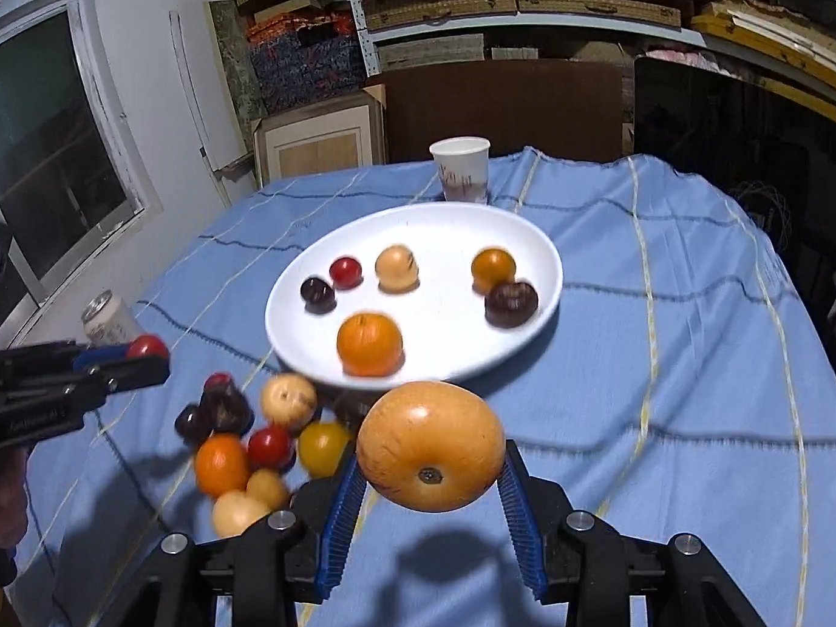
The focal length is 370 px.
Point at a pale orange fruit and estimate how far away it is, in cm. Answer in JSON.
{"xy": [431, 455], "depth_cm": 9.9}
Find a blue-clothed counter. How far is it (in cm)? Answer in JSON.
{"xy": [674, 403], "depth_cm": 20.1}
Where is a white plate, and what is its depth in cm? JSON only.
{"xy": [436, 321], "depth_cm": 30.5}
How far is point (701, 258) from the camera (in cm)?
31.3
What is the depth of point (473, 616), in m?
0.16
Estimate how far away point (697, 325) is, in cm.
23.8
